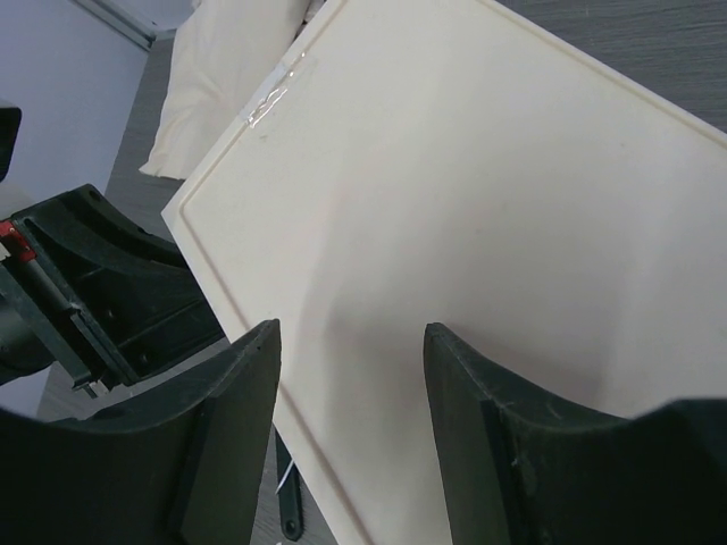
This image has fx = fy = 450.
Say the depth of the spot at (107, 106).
approximately 75.3 centimeters
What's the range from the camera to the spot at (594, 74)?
approximately 13.8 centimeters
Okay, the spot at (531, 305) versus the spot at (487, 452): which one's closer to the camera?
the spot at (487, 452)
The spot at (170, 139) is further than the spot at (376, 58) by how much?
approximately 43.2 centimeters
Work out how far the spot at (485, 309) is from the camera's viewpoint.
approximately 14.2 centimeters
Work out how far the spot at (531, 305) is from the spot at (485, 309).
approximately 1.4 centimeters
